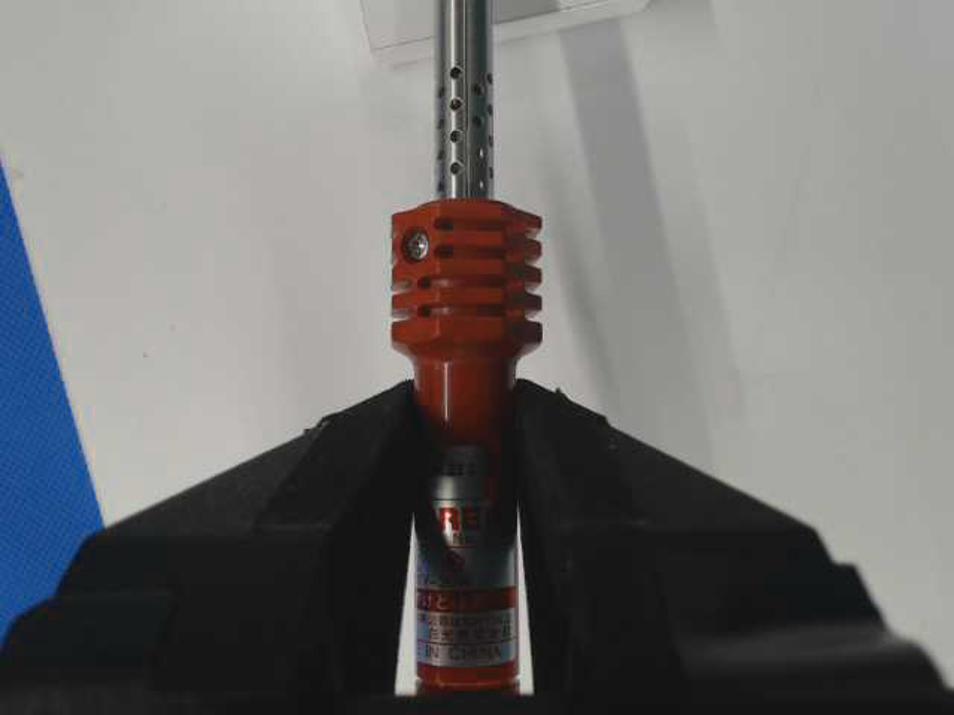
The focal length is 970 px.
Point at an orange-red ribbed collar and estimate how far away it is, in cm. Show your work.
Pixel: (465, 274)
Edges: (467, 200), (467, 358)
Apparent size = 358 - 200 = 158 px
Real size: about 2.4 cm
Depth = focal length * real size / apparent size = 970 * 2.4 / 158 = 14.7 cm
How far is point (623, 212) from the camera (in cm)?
20.2
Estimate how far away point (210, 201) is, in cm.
20.8
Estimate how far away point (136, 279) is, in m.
0.211
